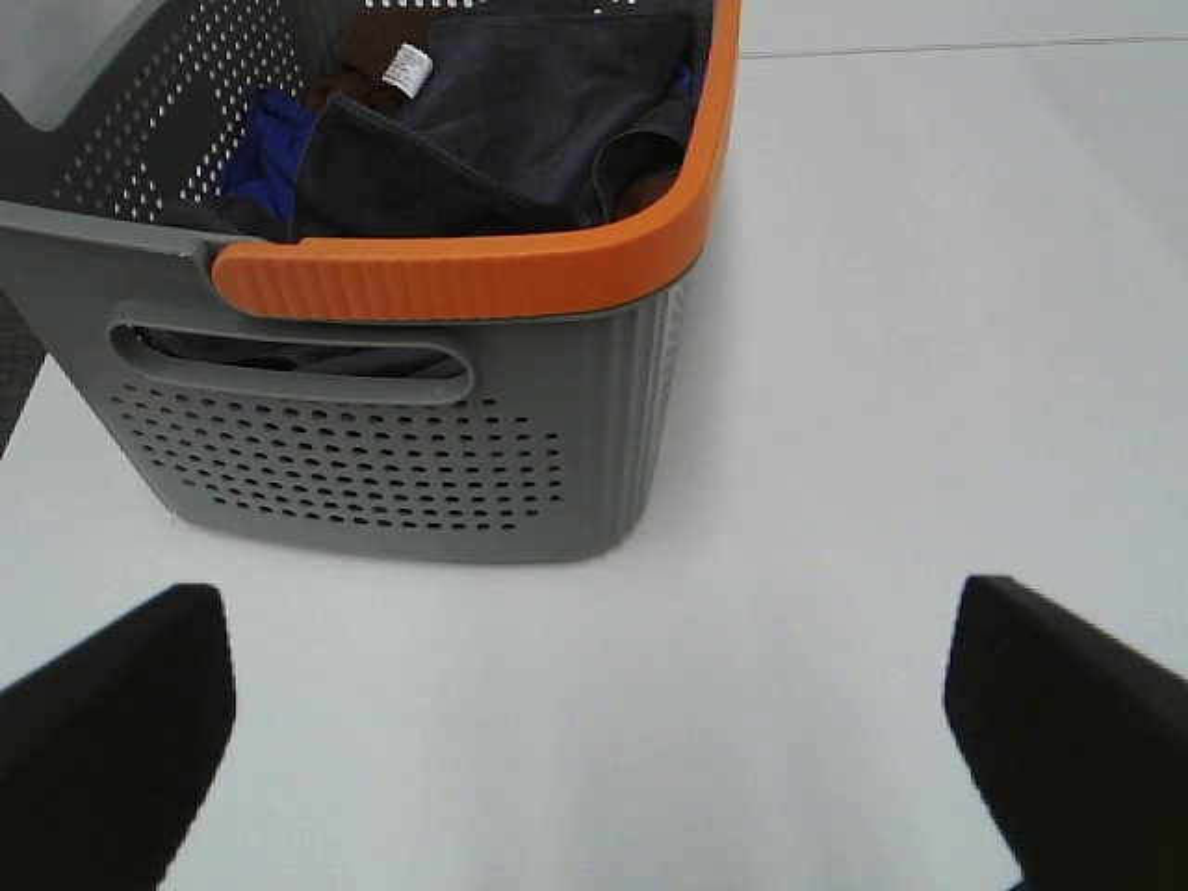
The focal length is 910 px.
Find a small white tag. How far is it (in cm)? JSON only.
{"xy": [405, 71], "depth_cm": 53.0}
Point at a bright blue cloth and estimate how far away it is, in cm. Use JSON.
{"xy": [270, 151], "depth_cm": 50.3}
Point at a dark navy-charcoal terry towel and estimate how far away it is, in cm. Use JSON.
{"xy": [529, 121], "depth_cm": 51.7}
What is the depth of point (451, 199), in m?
0.440
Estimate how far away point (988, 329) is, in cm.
50.4
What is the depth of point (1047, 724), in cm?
10.0
